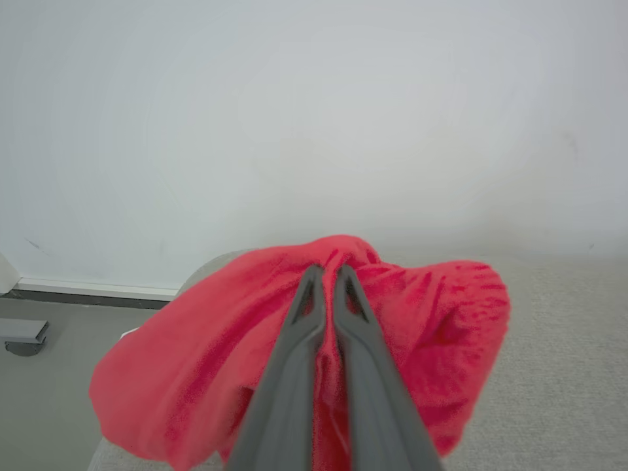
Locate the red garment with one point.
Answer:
(216, 366)

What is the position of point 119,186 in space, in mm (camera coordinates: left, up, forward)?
(307, 77, 510)

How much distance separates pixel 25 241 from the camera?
60.4cm

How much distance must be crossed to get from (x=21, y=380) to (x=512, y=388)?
80.8 cm

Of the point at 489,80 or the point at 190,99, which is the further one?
the point at 190,99

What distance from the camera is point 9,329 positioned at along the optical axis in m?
0.648

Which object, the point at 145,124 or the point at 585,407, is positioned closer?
the point at 585,407

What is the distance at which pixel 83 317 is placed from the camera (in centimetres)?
70.6

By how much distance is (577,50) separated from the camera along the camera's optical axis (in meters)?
0.349

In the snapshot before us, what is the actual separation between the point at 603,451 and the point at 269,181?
0.448 meters

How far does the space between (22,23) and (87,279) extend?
46.6 cm

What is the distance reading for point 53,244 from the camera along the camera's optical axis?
60.6cm

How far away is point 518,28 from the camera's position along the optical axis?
0.342 meters

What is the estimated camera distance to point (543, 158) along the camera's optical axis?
42.7cm

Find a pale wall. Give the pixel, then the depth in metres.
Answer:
[322, 118], 0.419 metres

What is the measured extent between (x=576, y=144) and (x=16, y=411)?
986 millimetres

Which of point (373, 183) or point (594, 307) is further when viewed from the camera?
point (373, 183)

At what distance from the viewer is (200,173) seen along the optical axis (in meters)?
0.483

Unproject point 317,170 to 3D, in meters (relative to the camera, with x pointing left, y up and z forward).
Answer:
(-0.005, 0.093, 0.465)
